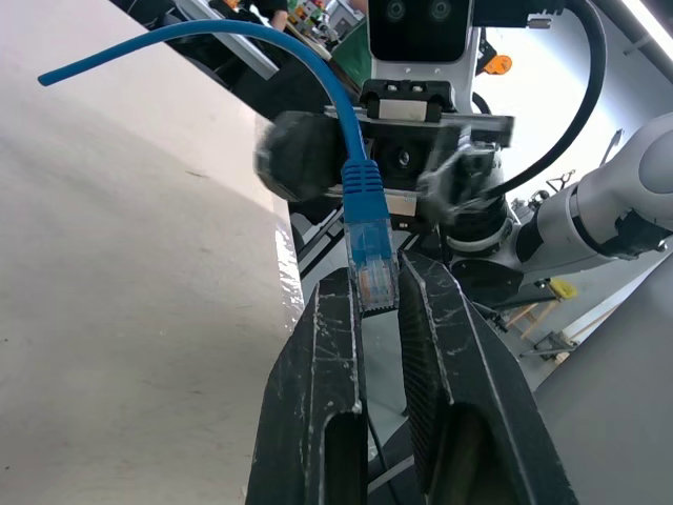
Question: Camera distance of point (22, 219)?
(A) 202 mm (B) 127 mm
Answer: (A) 202 mm

Question: How far back from the lens is point (471, 347)?
(A) 157 mm (B) 64 mm (C) 100 mm (D) 245 mm
Answer: (B) 64 mm

Question: Not the pixel distance, the real one: how far is point (471, 347) from point (52, 174)?
(A) 261 mm (B) 176 mm
Answer: (A) 261 mm

Question: what is distance of point (243, 348) to the camera
(A) 387 mm (B) 245 mm
Answer: (B) 245 mm

Question: Of point (52, 174) and point (57, 336), which has the smaller depth?
(A) point (52, 174) (B) point (57, 336)
Answer: (B) point (57, 336)

